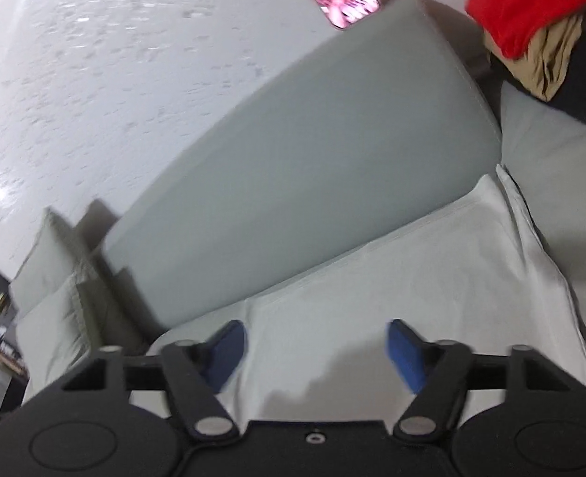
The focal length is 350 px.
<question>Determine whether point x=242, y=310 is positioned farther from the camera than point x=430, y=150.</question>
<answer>Yes</answer>
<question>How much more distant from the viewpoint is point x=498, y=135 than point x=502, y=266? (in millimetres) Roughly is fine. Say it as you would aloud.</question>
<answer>Sixty-nine millimetres</answer>
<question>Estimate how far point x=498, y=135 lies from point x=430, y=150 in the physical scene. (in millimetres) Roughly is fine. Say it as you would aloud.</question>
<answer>Ninety-four millimetres</answer>
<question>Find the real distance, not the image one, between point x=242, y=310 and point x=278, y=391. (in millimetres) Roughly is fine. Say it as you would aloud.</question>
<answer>Two hundred fourteen millimetres</answer>
